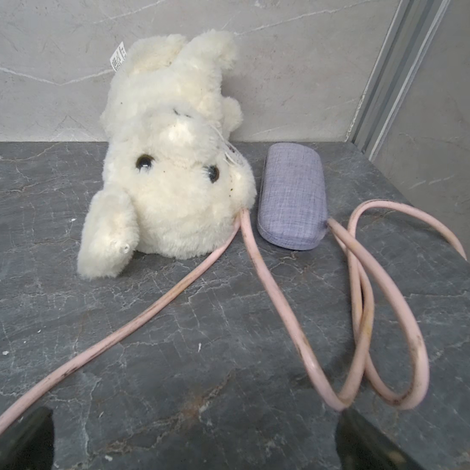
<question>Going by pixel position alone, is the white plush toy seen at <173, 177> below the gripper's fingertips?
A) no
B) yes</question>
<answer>A</answer>
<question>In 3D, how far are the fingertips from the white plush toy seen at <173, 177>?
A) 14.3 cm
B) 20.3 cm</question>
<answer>A</answer>
